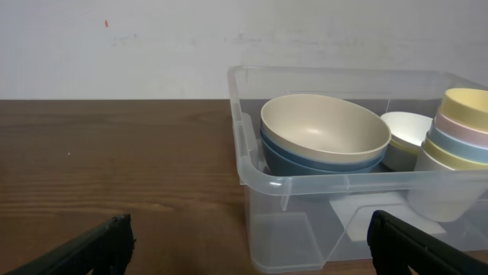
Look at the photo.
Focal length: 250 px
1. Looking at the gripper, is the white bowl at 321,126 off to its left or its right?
The side of the gripper that the white bowl at 321,126 is on is the right.
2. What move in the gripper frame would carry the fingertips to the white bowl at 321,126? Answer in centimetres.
The TCP reaches the white bowl at 321,126 after a tool-frame translation of 12.1 cm right, 8.5 cm down and 29.1 cm forward.
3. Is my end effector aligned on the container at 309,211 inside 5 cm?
no
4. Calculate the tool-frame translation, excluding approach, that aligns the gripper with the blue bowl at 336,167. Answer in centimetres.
To line the gripper up with the blue bowl at 336,167 in its own frame, it should move 10.0 cm right and 7.6 cm down.
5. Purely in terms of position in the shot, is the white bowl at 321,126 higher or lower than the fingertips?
The white bowl at 321,126 is higher in the shot.
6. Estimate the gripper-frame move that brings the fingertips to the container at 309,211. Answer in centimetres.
The fingertips will meet the container at 309,211 after a gripper-frame move of 5.1 cm right, 6.5 cm down and 7.8 cm forward.
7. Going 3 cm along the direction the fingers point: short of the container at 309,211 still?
yes
